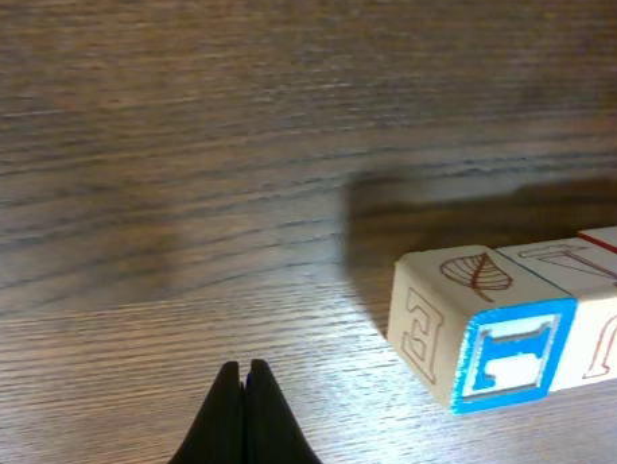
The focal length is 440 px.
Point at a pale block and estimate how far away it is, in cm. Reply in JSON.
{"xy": [480, 316], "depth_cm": 9.8}
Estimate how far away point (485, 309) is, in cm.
10.0
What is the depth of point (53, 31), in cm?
8.6
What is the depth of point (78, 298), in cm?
10.8
